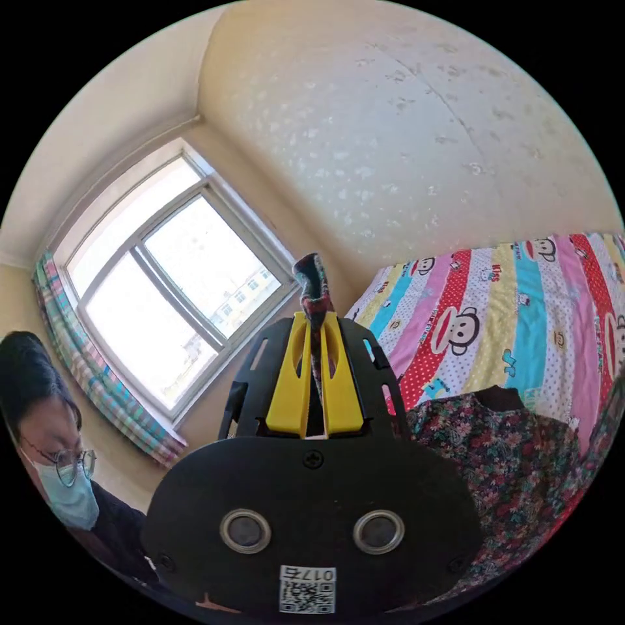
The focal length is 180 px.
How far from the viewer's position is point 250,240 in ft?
4.381

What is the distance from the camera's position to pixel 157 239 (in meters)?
1.037

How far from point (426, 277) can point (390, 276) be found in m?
0.254

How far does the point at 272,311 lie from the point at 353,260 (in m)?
0.698

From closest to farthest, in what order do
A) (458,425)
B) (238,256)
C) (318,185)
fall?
(458,425)
(318,185)
(238,256)

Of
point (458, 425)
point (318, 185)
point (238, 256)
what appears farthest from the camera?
point (238, 256)

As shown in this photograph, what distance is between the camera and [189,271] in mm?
1173

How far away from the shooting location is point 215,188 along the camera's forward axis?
1.152 m

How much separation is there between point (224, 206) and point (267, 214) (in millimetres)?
428

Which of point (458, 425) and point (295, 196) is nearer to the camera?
point (458, 425)

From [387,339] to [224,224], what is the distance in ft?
4.708

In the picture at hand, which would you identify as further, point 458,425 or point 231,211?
point 231,211

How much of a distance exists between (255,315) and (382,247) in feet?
3.340

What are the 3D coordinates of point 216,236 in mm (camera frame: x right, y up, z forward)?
(-767, 645, 1242)

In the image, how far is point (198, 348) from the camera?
1.212m

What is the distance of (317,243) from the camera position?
1329 millimetres

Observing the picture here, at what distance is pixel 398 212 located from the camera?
75.8 cm

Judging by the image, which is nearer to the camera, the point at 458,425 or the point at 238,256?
the point at 458,425

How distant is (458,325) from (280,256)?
127.5 centimetres

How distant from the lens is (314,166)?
33.21 inches

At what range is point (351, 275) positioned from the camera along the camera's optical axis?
1389mm

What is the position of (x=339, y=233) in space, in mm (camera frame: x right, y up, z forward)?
(181, 575, 1153)

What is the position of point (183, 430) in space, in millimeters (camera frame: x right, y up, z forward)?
(-973, -847, 1006)
